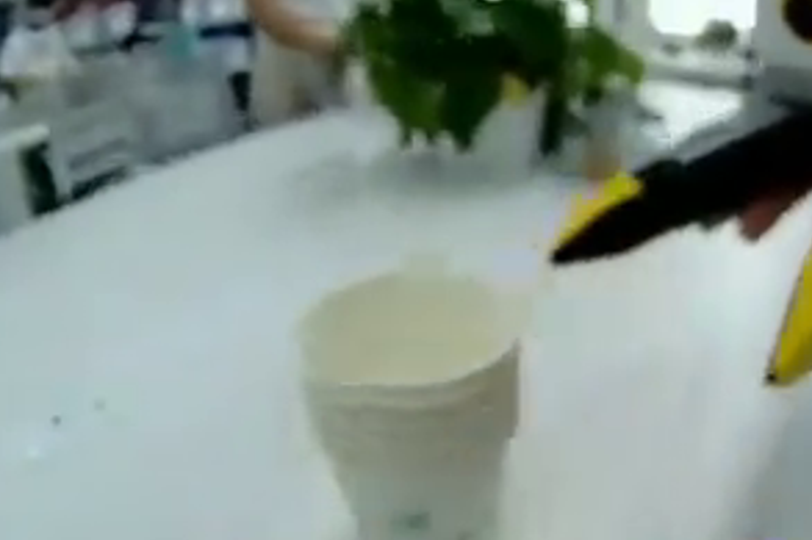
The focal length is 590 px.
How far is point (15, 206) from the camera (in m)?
2.018
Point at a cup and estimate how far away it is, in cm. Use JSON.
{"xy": [408, 350], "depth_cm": 20.4}
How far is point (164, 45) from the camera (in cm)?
407.6
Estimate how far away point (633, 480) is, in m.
0.272
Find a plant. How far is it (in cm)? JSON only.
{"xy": [444, 42], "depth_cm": 61.2}
